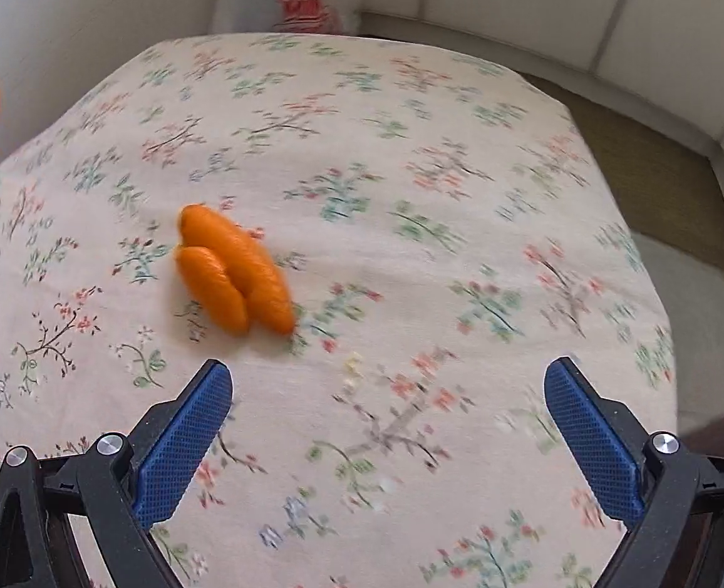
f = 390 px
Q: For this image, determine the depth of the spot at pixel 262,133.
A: Its depth is about 25.3cm.
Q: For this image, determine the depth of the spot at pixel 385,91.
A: Its depth is about 28.1cm.
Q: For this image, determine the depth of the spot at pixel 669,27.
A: Its depth is about 45.1cm.
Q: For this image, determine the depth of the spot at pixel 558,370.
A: Its depth is about 9.8cm.
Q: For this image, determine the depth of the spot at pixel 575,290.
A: Its depth is about 20.2cm.
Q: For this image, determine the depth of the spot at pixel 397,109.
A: Its depth is about 27.0cm.
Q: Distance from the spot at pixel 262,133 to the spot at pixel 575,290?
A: Somewhere around 23.4cm.
